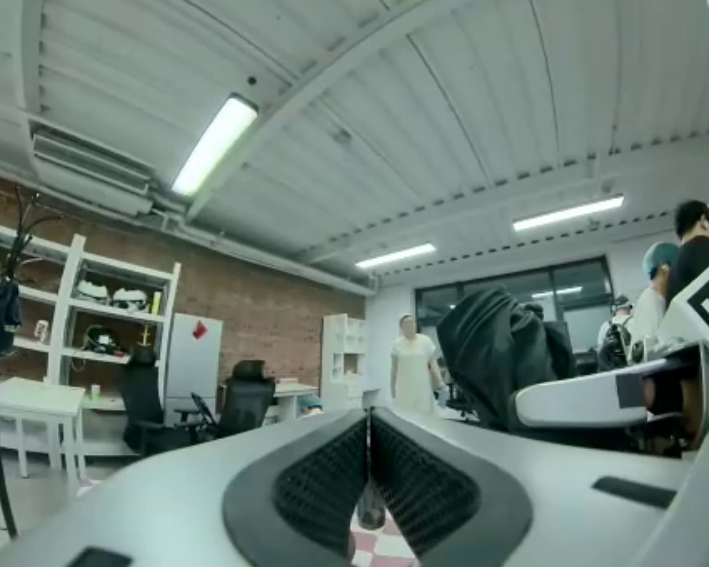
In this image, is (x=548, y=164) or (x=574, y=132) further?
(x=548, y=164)

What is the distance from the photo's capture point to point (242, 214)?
320.5cm

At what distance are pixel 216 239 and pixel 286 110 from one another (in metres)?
2.100

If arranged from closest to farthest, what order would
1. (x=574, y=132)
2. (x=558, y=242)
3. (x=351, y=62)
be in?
(x=351, y=62) < (x=574, y=132) < (x=558, y=242)

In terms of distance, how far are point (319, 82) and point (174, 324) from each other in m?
2.495

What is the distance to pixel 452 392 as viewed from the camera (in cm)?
390.2

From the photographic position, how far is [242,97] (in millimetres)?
1251

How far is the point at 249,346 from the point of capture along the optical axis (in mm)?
3549

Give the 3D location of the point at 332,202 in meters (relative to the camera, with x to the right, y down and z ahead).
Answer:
(-0.267, -0.978, 2.951)

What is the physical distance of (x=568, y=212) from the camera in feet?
6.955

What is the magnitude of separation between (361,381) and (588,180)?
174.93 inches

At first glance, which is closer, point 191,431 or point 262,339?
point 191,431

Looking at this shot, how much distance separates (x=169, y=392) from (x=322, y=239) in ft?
9.438

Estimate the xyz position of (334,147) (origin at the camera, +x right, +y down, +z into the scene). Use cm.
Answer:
(-19.0, -122.9, 210.6)

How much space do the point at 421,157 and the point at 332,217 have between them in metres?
1.479

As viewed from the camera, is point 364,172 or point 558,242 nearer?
point 364,172

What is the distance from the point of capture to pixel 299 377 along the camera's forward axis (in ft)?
13.489

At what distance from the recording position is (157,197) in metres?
2.409

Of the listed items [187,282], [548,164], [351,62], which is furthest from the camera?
[187,282]

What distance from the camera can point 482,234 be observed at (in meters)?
3.522

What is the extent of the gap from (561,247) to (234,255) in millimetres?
5206

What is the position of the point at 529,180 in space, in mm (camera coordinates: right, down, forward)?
(1830, -1086, 2188)

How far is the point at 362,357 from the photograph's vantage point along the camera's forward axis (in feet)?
17.137
